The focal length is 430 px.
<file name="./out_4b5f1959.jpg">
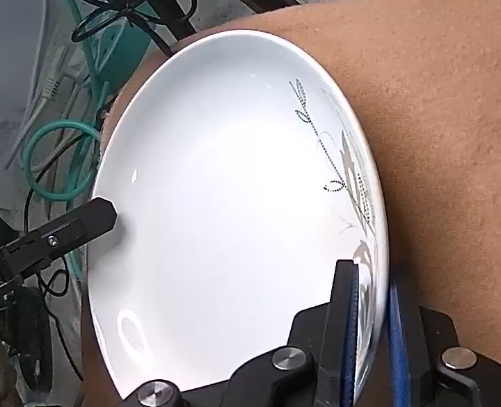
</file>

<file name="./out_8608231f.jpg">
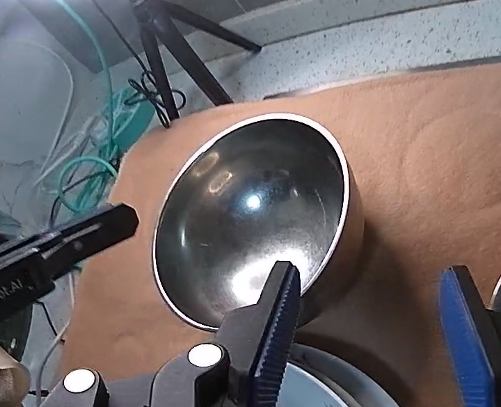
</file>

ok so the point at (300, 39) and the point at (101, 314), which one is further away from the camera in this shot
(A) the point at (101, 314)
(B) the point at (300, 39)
B
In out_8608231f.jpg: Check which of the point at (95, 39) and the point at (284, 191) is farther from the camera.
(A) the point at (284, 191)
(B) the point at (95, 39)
B
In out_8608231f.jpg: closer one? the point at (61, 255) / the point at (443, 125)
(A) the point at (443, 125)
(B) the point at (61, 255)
B
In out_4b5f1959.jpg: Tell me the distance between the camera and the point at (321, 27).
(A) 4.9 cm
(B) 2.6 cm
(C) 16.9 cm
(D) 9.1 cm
C
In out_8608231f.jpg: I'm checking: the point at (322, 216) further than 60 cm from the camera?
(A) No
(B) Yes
A
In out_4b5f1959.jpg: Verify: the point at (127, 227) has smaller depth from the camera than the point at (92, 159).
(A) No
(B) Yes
B
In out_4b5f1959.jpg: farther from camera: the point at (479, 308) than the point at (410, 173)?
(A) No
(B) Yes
A
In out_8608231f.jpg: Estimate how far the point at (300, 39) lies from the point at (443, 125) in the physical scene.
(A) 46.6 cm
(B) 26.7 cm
B
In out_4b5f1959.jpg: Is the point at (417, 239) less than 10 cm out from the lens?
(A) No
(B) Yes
A
